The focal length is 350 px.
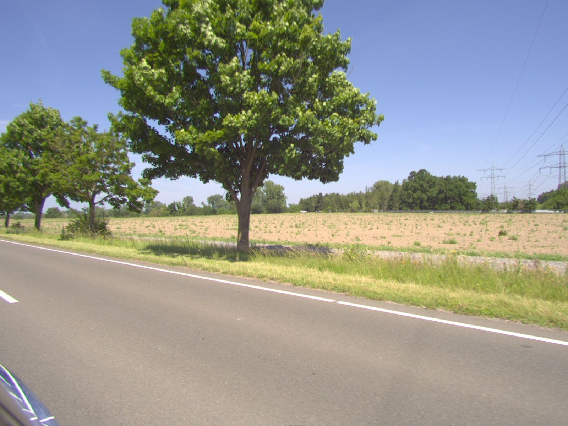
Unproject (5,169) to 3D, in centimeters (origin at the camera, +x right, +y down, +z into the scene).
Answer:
(-2376, -362, 3135)

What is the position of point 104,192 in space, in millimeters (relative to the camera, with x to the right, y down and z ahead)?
(-12204, -1358, 24687)

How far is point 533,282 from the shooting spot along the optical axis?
6501mm

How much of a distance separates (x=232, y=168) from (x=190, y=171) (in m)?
3.95

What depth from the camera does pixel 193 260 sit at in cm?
1209

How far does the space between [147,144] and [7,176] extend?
26.0 metres

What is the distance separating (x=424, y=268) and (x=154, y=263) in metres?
8.53

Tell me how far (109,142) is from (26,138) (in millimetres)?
16422

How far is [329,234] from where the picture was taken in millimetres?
33800

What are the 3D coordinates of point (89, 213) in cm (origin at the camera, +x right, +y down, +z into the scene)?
(-1324, 4, 2484)

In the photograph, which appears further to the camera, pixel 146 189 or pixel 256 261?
pixel 146 189

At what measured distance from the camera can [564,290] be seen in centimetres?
596

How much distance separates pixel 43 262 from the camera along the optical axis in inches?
498

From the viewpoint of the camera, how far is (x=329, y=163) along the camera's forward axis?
47.2 feet

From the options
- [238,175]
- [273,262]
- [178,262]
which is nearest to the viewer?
[273,262]

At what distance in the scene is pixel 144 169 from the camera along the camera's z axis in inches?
584

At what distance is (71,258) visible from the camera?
13.7m

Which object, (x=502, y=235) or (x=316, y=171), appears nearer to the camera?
(x=316, y=171)

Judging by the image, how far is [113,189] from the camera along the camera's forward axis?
26675 millimetres

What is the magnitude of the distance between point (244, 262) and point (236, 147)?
15.4 feet

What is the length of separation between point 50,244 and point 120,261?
40.3ft

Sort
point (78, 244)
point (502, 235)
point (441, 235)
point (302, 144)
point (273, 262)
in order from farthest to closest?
point (441, 235)
point (502, 235)
point (78, 244)
point (302, 144)
point (273, 262)

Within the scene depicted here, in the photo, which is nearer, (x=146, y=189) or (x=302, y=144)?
(x=302, y=144)
